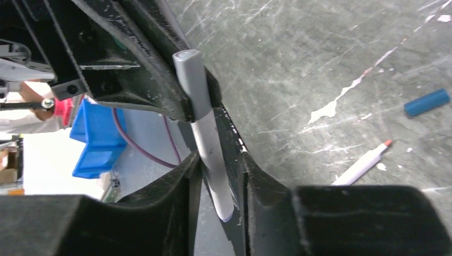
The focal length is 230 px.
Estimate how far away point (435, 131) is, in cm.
20.1
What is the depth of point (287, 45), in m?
0.314
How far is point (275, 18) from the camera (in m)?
0.330
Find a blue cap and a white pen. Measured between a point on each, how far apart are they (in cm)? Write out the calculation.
Blue cap: pixel (435, 98), depth ≈ 19.6 cm
White pen: pixel (187, 58), depth ≈ 10.0 cm
Difference across the image ≈ 19.5 cm
Depth difference = 19.6 - 10.0 = 9.6 cm
Distance = sqrt(difference across the image^2 + depth difference^2) = sqrt(19.5^2 + 9.6^2) = 21.7 cm
